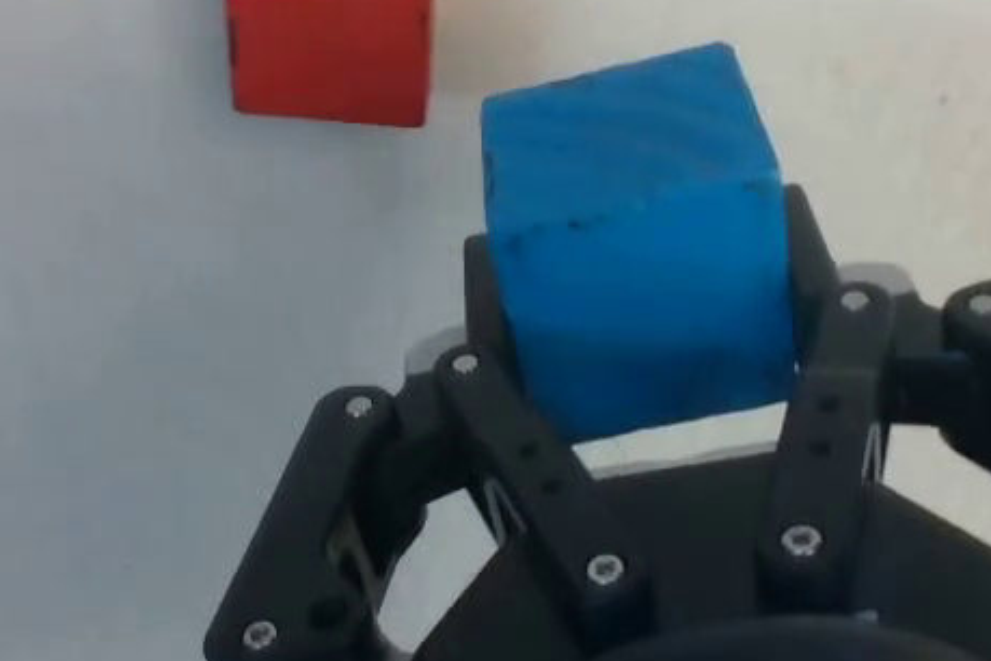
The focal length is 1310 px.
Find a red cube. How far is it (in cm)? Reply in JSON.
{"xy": [329, 16], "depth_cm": 32.0}
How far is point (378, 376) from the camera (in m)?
0.452
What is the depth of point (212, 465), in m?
0.479
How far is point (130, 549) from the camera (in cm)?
50.6
